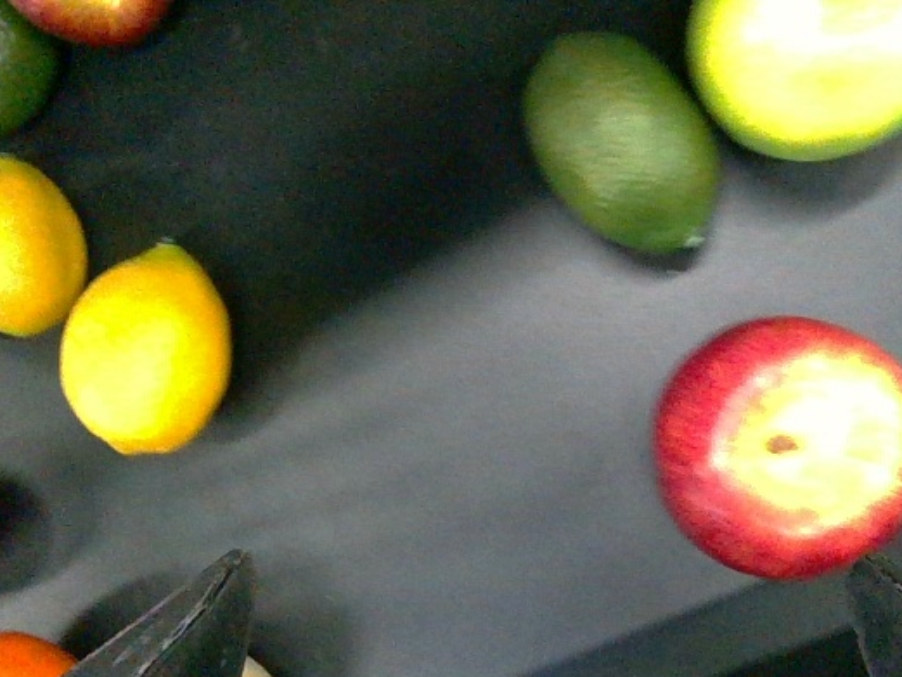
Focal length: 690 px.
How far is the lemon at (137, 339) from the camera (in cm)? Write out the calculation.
Actual span ≈ 7.7 cm
Opposite edges: (100, 276), (195, 435)
Span in the image = sqrt((195 - 100)^2 + (435 - 276)^2) = 185 px
Distance from the camera = focal length * actual span / span in the image = 690 * 7.7 / 185 = 28.7 cm
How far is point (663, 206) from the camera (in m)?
0.221
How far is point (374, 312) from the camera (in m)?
0.301
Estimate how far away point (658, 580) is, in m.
0.262
